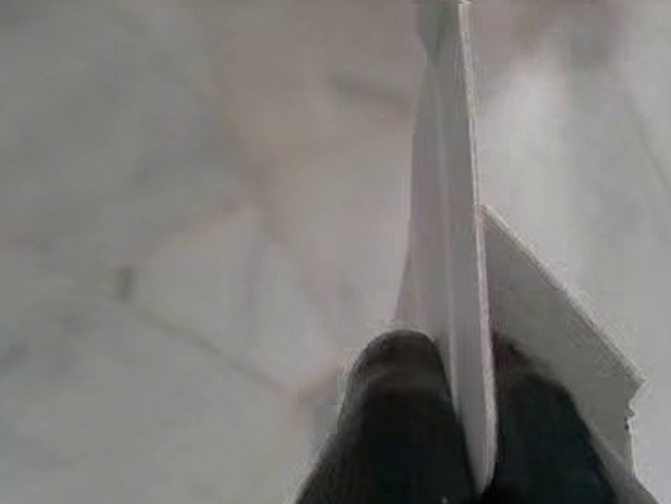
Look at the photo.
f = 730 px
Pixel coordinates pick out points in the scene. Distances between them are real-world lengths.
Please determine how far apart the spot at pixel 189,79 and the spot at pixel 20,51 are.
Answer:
Around 19.8 cm
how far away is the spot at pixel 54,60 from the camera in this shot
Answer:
Around 85.2 cm
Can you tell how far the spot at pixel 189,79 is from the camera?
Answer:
Around 84.4 cm
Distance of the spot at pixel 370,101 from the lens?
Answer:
Around 83.4 cm
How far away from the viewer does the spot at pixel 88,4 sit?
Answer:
Around 86.7 cm
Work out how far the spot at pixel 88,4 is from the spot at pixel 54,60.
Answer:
Around 7.7 cm
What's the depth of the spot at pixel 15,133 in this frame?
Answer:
Around 83.4 cm
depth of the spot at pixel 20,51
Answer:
Around 85.4 cm
